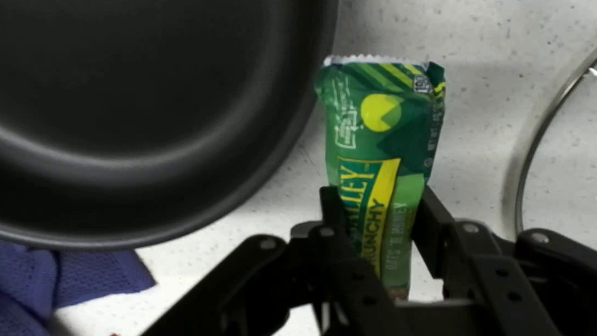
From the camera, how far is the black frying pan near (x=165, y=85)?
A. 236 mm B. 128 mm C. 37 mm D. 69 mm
A
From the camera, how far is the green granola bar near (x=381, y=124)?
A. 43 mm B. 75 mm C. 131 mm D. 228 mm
C
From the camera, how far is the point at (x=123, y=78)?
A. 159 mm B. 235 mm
B
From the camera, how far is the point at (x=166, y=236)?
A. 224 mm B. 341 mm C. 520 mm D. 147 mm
A
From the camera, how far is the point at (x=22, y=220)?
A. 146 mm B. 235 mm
B
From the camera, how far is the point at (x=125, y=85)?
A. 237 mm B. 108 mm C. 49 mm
A
